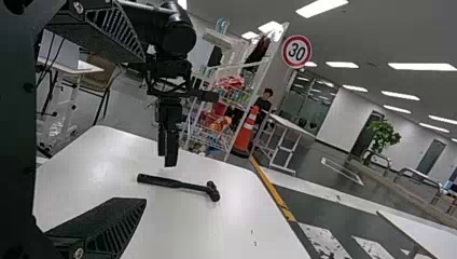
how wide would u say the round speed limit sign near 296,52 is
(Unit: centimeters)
~39.0 cm
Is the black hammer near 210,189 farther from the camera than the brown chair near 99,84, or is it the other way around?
the brown chair
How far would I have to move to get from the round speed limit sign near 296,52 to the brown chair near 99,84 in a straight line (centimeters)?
~251.0 cm
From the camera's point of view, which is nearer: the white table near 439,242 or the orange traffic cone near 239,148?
the white table
